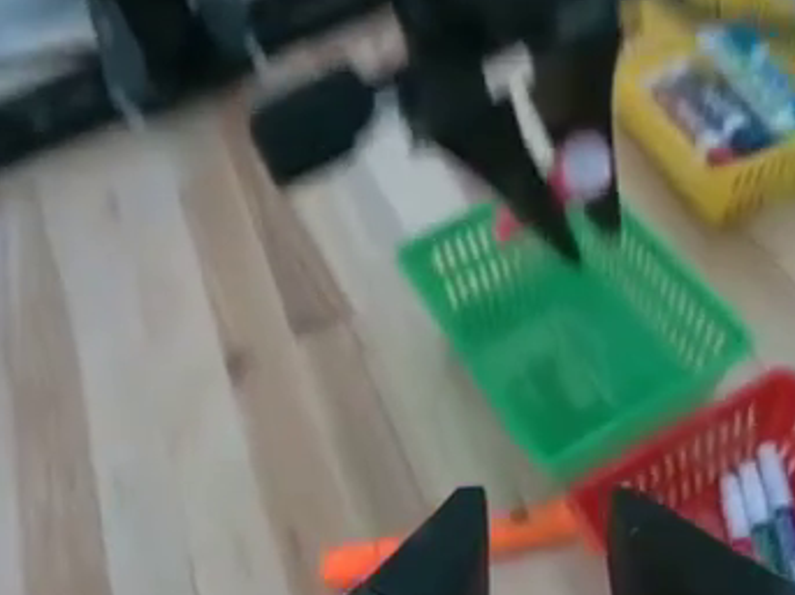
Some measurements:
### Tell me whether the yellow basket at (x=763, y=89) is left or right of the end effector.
right

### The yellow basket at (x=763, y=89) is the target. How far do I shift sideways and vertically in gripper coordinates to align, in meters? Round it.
right by 0.16m and up by 0.06m

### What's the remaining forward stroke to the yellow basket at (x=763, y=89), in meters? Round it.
0.38m

